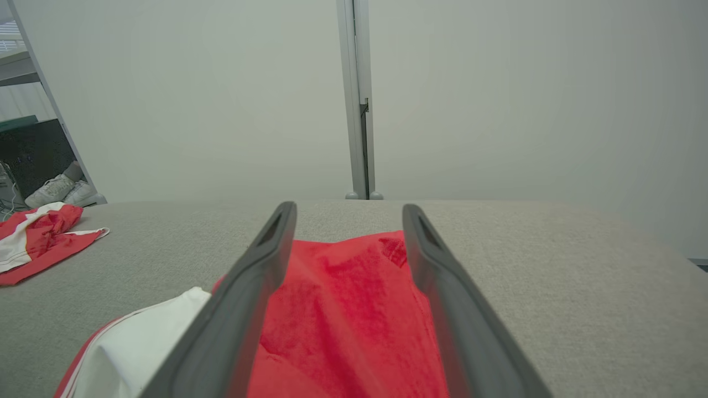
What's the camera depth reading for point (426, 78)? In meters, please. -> It's roughly 0.619 metres from the lens.
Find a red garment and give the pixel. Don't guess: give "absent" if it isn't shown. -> (343, 298)
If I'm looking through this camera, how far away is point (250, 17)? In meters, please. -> The camera is 0.632 metres from point (250, 17).
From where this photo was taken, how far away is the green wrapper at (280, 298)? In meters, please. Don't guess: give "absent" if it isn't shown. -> absent
